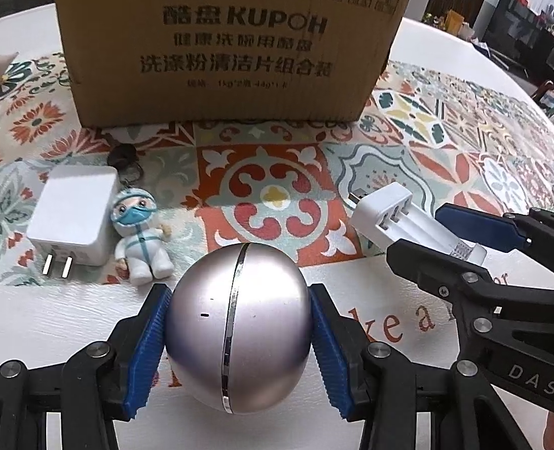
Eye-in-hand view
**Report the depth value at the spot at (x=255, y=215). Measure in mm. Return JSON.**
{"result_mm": 185}

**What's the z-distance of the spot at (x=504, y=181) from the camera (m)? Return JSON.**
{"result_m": 0.282}

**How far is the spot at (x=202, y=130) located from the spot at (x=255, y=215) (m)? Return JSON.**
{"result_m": 0.083}

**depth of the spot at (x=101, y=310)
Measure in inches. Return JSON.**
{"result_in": 5.3}

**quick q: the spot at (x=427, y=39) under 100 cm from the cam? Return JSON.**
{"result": true}

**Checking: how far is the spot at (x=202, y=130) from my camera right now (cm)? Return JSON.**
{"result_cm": 21.8}

